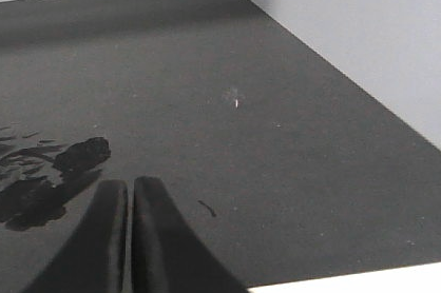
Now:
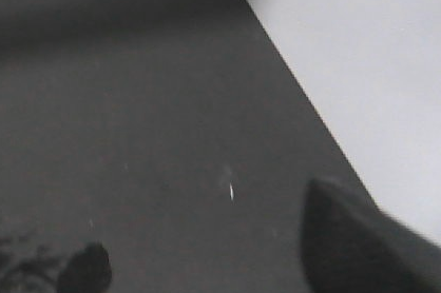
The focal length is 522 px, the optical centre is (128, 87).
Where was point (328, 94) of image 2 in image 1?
[333, 29]
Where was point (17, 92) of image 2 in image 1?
[39, 62]
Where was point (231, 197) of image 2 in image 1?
[235, 106]
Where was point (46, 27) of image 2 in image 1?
[74, 31]
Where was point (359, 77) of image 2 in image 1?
out of view
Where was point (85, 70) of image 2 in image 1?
[105, 49]
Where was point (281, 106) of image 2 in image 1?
[289, 58]
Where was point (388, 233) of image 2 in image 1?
on the gripper
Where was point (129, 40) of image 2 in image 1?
[148, 33]
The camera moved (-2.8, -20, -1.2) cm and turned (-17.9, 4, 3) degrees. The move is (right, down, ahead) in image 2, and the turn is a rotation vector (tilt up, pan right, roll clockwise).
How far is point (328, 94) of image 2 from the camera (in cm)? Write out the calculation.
Match in image 1: (333, 29)
Lens distortion: small
Corrected for the turn = (333, 29) rotated by (17.9, -4, -3) degrees = (300, -155)
Disparity in y = -155 - 94 = -249 px
Pixels from centre = -155 - 87 = -242 px
Depth = (focal length · move down - pixels from centre · move ahead) / disparity = (522 · (-20) - (-242) · (-1.2)) / (-249) = (-10440 - 290.4) / (-249) = -10730.4 / (-249) = 43.1 cm
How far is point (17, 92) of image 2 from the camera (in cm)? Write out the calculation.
Match in image 1: (39, 62)
Lens distortion: small
Corrected for the turn = (39, 62) rotated by (17.9, -4, -3) degrees = (-12, -105)
Disparity in y = -105 - 92 = -197 px
Pixels from centre = -105 - 87 = -192 px
Depth = (focal length · move down - pixels from centre · move ahead) / disparity = (522 · (-20) - (-192) · (-1.2)) / (-197) = (-10440 - 230.4) / (-197) = -10670.4 / (-197) = 54.2 cm
